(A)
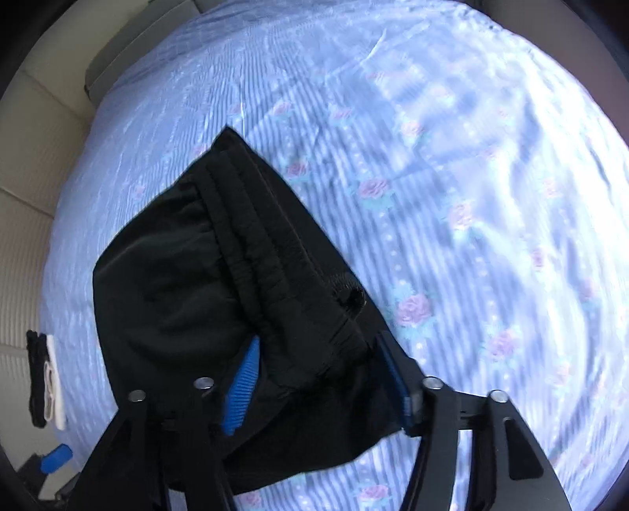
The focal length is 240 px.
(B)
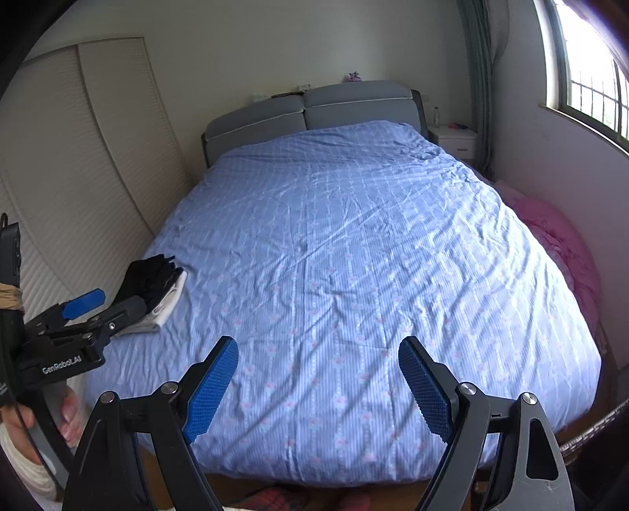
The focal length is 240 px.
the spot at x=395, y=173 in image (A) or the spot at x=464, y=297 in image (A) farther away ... The spot at x=395, y=173 in image (A)
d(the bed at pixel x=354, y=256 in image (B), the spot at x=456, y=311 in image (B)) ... 31.0 cm
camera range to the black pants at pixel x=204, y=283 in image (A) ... 13.6 cm
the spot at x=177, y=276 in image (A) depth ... 14.6 cm
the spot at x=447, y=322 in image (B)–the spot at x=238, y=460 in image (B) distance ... 53.8 cm
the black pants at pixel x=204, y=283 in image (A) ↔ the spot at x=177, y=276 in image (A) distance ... 2.8 cm
